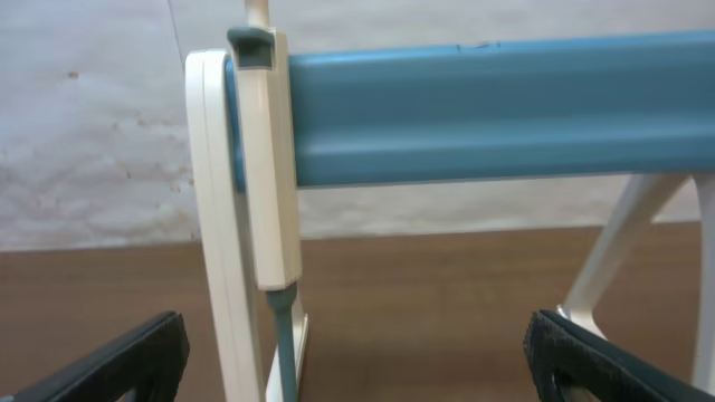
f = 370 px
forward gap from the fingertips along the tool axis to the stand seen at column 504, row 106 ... 4.6in.
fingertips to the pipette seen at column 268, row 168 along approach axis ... 3.5in.
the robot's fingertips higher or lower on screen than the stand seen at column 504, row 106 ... Lower.
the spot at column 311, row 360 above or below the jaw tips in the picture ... Below.
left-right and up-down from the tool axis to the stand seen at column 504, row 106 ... 2.9in to the right, then 1.1in up.
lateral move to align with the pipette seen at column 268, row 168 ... 1.7in to the left.
